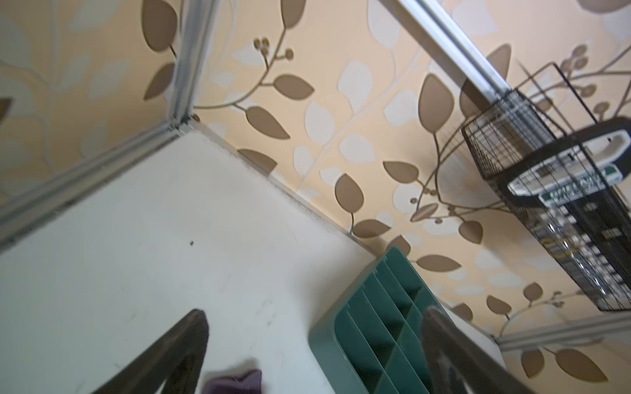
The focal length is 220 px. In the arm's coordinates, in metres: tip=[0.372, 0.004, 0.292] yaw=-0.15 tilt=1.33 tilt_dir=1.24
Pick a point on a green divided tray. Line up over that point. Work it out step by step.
Green divided tray: pixel (364, 341)
Spot straight below the gripper: below the picture
Gap right in the picture ≈ 0.254 m
Gap up in the picture ≈ 0.075 m
Picture right, in the arm's axes = (cos(yaw), sin(yaw)) = (cos(-0.15), sin(-0.15)) = (0.989, -0.149)
Picture up, in the arm's axes = (-sin(yaw), cos(yaw)) = (0.149, 0.989)
Move = gap right × picture right + gap up × picture up = 0.254 × (0.989, -0.149) + 0.075 × (0.149, 0.989) = (0.262, 0.036) m
Goal = tip + move = (0.372, 0.004) + (0.262, 0.036) = (0.634, 0.040) m
Distance to move = √(0.262² + 0.036²) = 0.264 m
Lined up before the move (within 0.02 m)? 0.264 ≥ 0.02, so no
